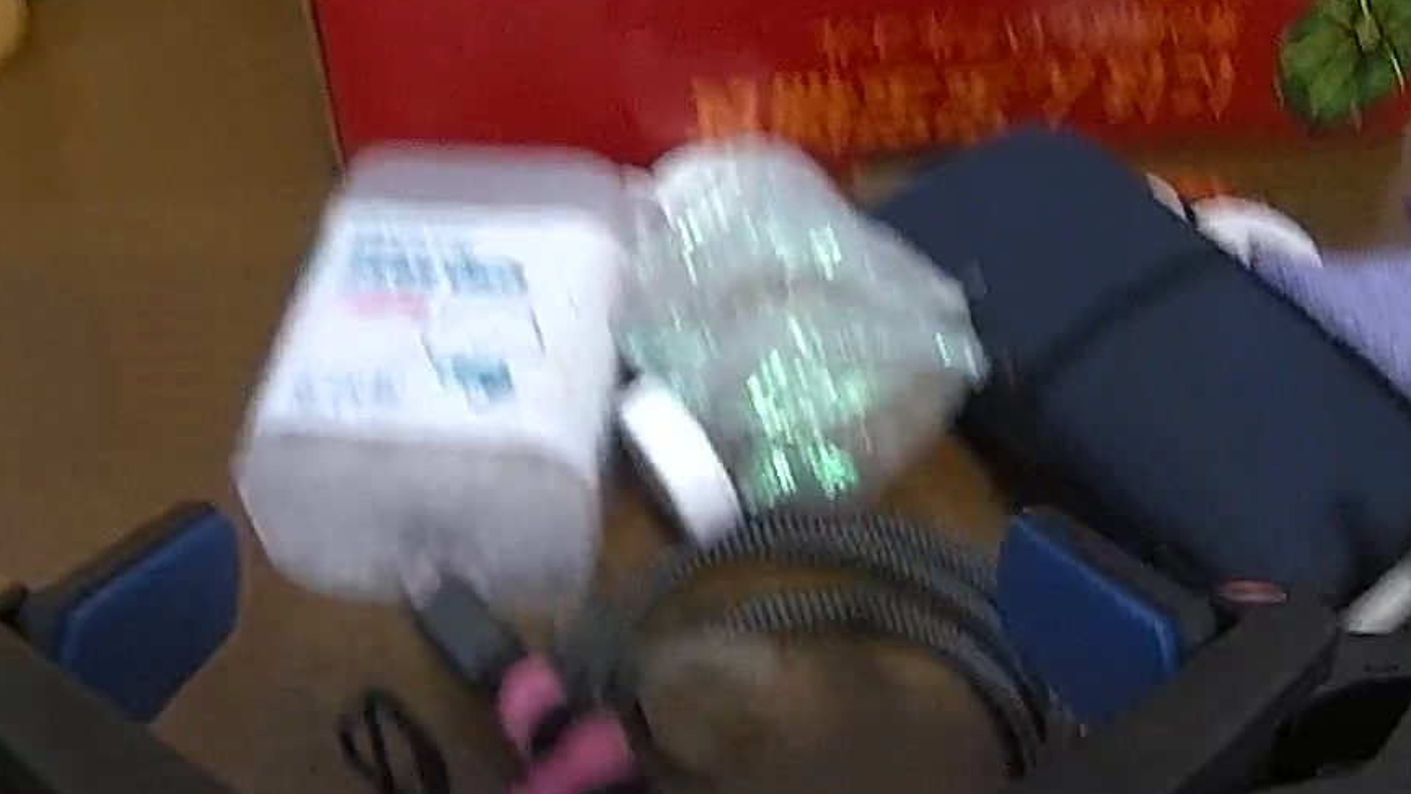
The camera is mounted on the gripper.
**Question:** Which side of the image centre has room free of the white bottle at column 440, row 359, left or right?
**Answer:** Right

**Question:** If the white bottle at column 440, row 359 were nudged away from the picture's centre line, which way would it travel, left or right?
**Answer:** Left

